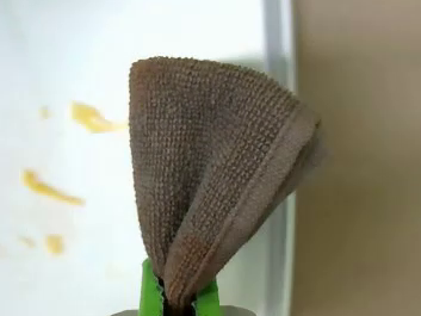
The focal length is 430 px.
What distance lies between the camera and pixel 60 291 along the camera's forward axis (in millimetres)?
289

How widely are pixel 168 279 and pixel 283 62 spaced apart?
15.7cm

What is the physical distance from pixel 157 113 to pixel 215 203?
0.032 m

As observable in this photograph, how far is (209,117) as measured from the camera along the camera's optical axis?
12.6 cm

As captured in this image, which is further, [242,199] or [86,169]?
[86,169]

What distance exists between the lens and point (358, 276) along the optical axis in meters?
0.255

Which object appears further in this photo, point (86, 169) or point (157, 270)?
point (86, 169)

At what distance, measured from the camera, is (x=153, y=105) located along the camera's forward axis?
130 mm

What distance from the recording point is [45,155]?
0.279 metres

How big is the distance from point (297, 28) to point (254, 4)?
29 mm

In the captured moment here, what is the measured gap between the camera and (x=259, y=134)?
12.0cm

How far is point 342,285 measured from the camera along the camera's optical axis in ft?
0.846

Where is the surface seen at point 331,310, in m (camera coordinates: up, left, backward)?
(-0.097, -0.080, -0.262)

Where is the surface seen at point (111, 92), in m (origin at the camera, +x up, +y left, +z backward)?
(0.041, 0.061, -0.266)

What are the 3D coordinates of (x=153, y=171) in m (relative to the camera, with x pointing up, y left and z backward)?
(-0.004, 0.017, -0.130)

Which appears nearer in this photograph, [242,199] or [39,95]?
[242,199]

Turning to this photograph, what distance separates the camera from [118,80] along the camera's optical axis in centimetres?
26.4

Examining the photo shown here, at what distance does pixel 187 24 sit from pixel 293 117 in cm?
15.6

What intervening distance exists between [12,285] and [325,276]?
0.225 metres

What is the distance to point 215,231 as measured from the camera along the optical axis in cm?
12.1

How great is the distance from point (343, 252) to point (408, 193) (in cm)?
5.3
